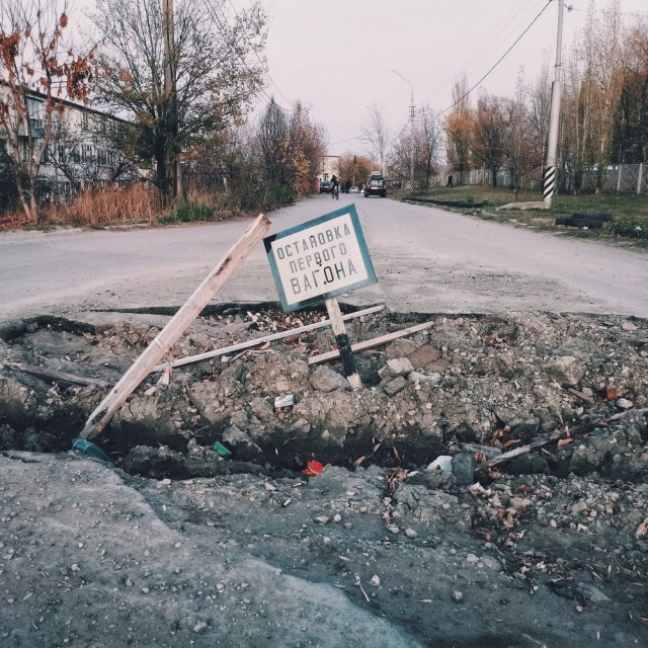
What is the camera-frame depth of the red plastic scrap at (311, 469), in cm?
326.2
